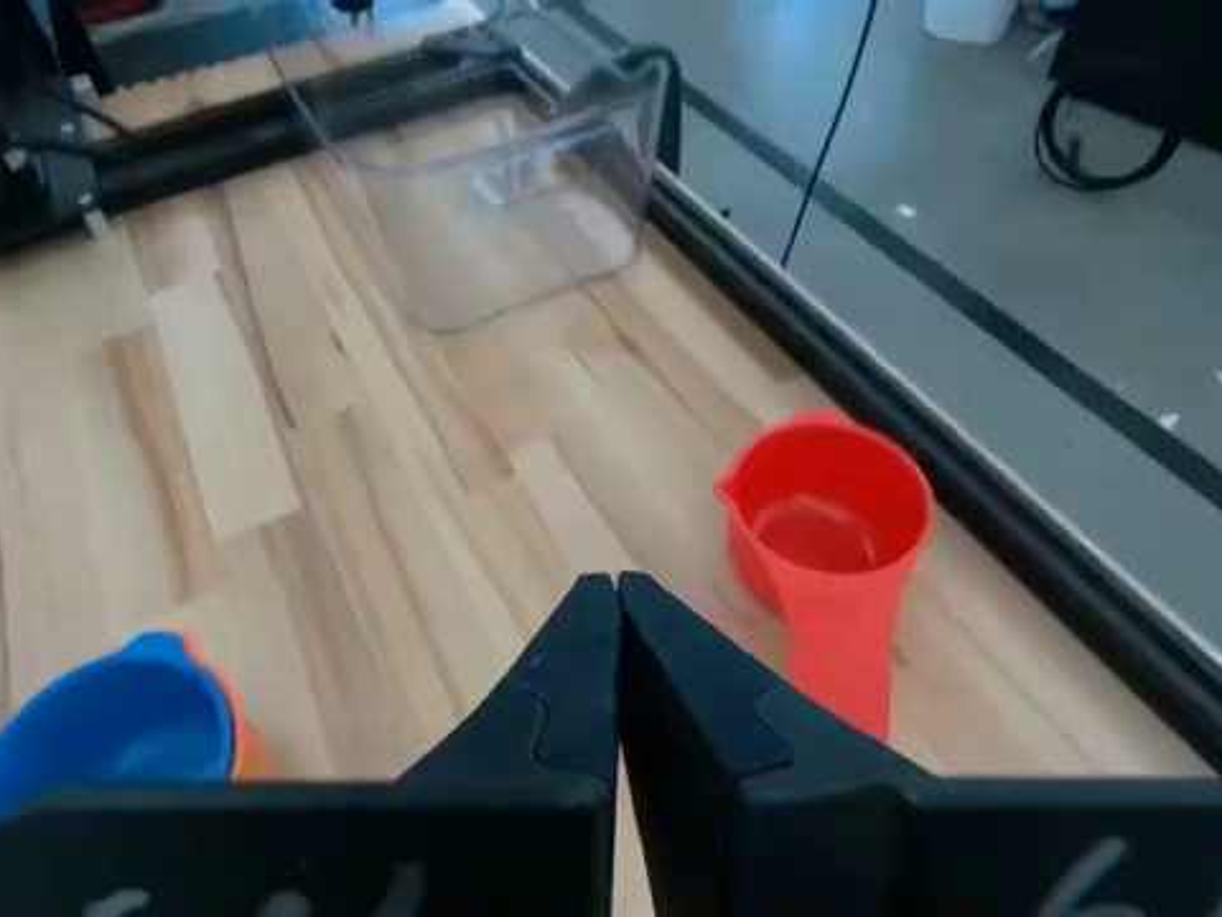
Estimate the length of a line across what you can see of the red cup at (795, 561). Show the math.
True size ≈ 6.6 cm
Opposite edges: (729, 548), (906, 585)
Size in the image = √((906 − 729)² + (585 − 548)²) = 181 px
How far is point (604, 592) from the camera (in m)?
0.099
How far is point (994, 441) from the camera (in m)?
1.443
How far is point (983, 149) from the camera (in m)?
2.017
